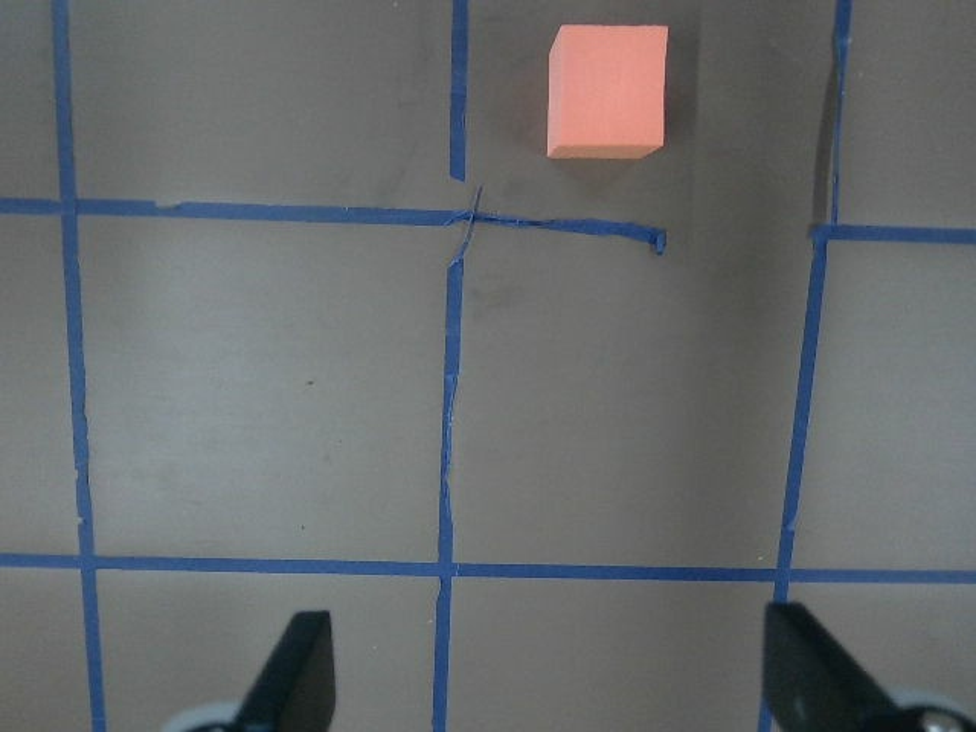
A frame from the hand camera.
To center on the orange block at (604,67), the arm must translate right.
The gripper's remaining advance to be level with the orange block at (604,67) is 25.0 cm.
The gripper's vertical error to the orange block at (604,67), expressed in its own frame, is 19.8 cm up.
